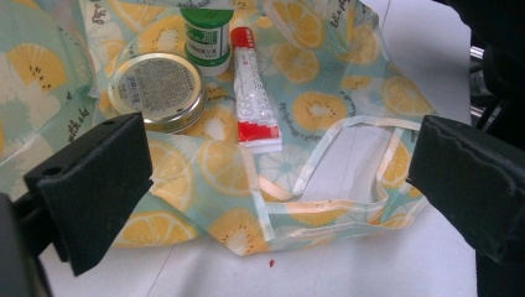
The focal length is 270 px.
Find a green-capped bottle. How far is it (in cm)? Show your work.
Location: (207, 31)
Endpoints: (186, 42), (228, 42)
Span in pixels = 228 - 186 = 42 px
Real span ~ 3.4 cm
Depth = focal length * real span / span in pixels = 270 * 3.4 / 42 = 21.9 cm
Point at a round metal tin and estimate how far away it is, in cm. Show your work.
Location: (157, 89)
Endpoints: (108, 92), (204, 92)
Span in pixels = 204 - 108 = 96 px
Real span ~ 7.0 cm
Depth = focal length * real span / span in pixels = 270 * 7.0 / 96 = 19.7 cm
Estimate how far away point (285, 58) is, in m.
0.254
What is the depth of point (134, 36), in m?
0.238
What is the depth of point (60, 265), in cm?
15.5
